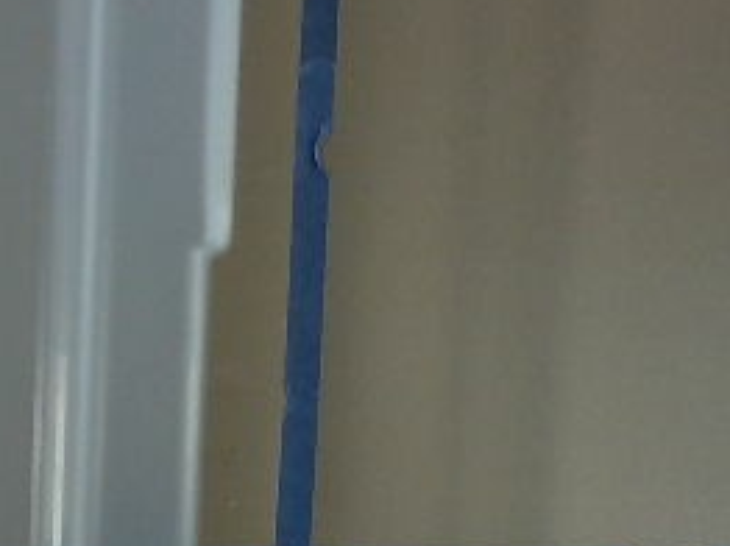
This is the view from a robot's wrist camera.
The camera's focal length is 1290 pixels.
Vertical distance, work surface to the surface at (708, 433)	0.0 inches
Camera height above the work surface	13.3 inches
